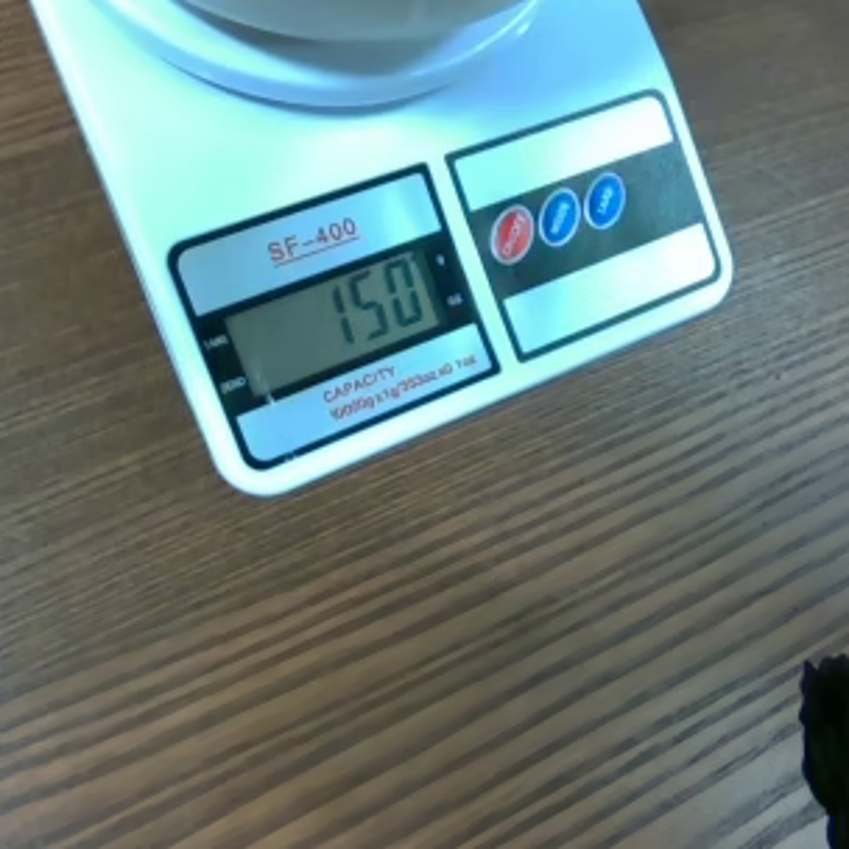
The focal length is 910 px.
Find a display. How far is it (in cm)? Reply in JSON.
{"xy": [370, 308], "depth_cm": 21.9}
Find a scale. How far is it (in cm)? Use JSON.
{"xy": [420, 224], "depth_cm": 22.4}
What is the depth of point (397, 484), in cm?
23.3
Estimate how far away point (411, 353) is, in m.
0.222
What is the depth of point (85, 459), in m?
0.214
